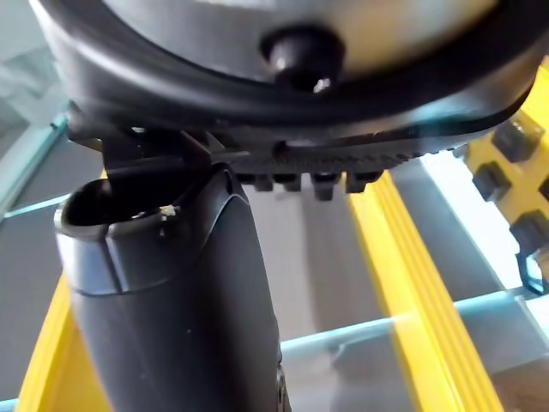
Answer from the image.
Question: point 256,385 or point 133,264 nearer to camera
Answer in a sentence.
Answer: Point 133,264 is in front.

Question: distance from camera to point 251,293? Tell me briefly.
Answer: About 7.5 centimetres from the camera.

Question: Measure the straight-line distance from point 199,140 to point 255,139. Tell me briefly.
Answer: Somewhere around 1.6 centimetres.

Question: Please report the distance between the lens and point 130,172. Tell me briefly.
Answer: 6.9 centimetres or so.

